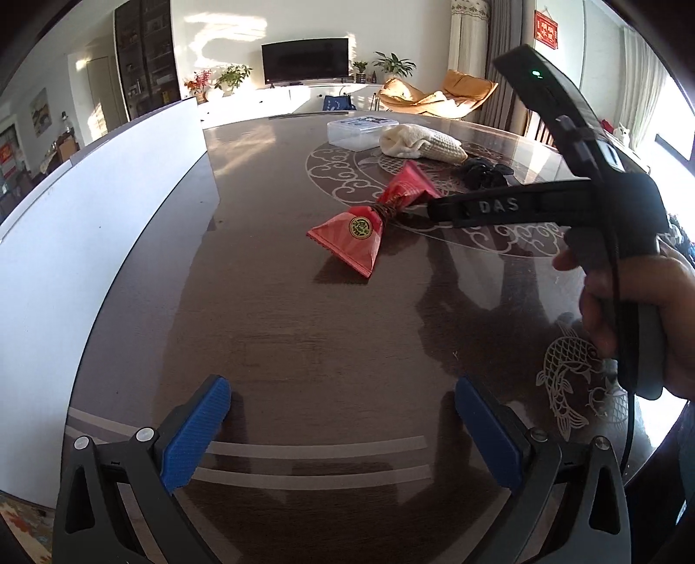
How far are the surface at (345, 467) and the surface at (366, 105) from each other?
2925 mm
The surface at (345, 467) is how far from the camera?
92 mm
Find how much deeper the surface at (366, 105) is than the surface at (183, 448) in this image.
2106 mm
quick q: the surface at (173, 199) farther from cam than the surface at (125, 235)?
yes
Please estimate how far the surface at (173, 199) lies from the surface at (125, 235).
86 mm
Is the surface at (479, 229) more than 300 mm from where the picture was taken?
no
